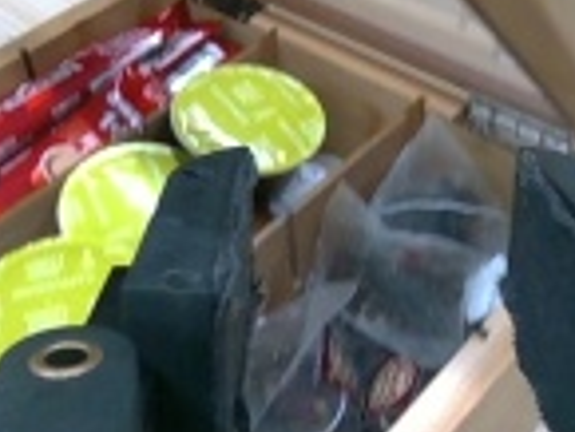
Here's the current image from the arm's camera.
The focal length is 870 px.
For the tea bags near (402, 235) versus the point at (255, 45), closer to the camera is the tea bags near (402, 235).
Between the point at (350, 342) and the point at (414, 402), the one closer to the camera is the point at (414, 402).
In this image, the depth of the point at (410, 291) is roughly 24.5 centimetres.
